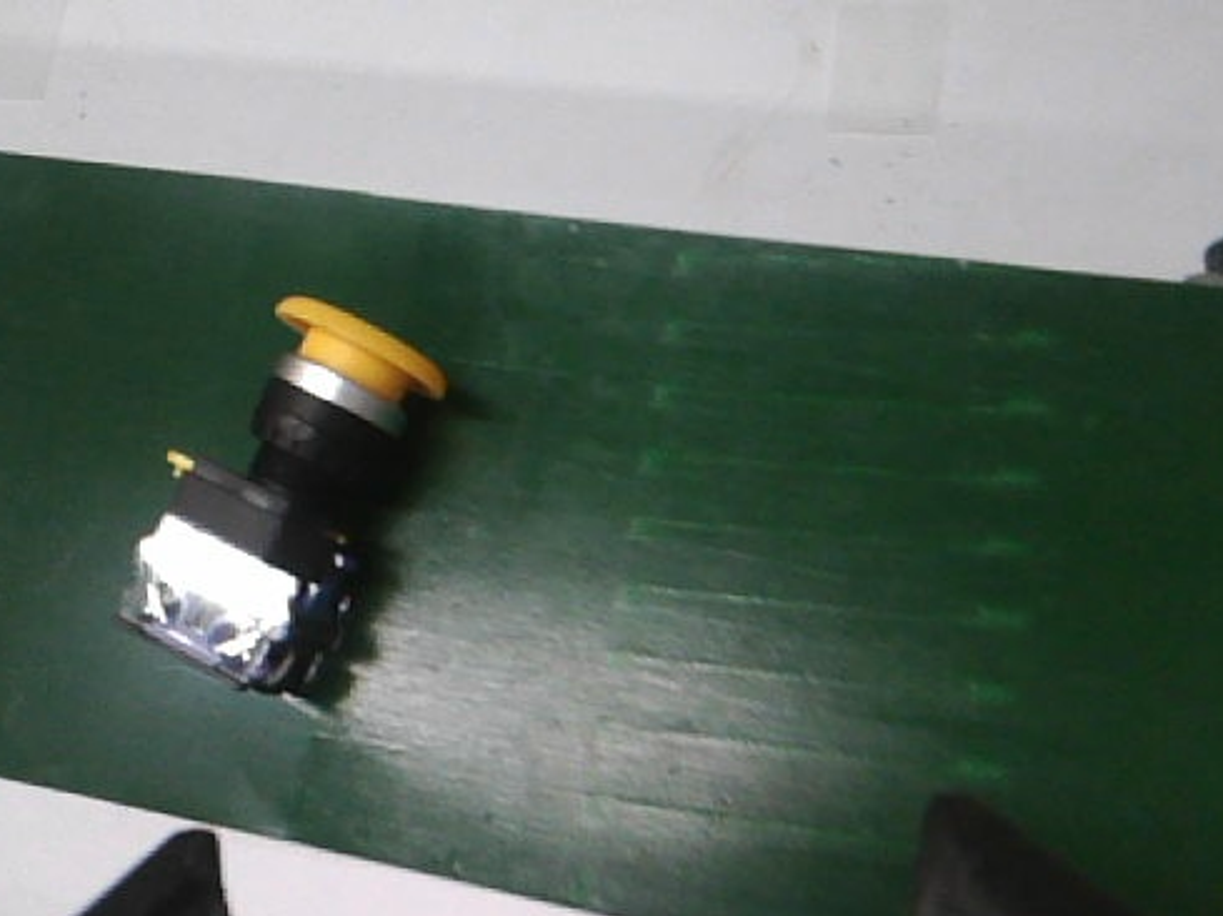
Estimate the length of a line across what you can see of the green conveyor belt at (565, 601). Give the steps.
Physical size ≈ 14.9 cm
Edge pixels: (534, 895), (606, 226)
Size in pixels = √((606 - 534)² + (895 - 226)²) = 673 px
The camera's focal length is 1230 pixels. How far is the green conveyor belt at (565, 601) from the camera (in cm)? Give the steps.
Distance = focal length · physical size / size in pixels = 1230 · 14.9 / 673 = 27.2 cm
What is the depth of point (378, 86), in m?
0.381
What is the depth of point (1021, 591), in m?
0.250
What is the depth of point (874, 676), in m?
0.252
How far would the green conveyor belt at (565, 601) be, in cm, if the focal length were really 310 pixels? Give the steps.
Distance = focal length · physical size / size in pixels = 310 · 14.9 / 673 = 6.9 cm
